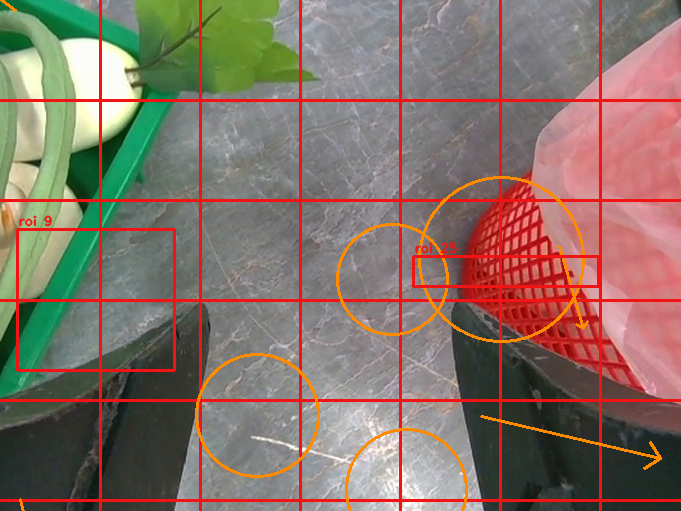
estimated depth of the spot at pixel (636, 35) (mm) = 467
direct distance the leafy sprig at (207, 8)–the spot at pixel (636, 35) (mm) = 424
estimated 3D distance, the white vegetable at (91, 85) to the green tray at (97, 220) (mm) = 67
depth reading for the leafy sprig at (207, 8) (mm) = 231
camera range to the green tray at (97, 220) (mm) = 246
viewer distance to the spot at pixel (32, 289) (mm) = 240
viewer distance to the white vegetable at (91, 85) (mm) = 245
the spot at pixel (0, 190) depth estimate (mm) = 205
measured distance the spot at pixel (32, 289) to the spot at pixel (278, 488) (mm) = 179
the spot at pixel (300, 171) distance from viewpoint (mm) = 347
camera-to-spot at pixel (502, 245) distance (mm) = 305
